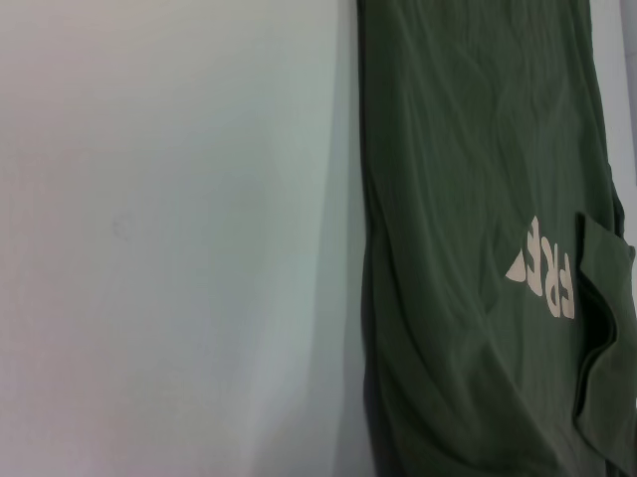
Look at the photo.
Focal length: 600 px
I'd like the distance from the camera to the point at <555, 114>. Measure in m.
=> about 0.44 metres
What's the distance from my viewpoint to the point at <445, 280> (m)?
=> about 0.21 metres
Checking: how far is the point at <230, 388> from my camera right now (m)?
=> about 0.14 metres
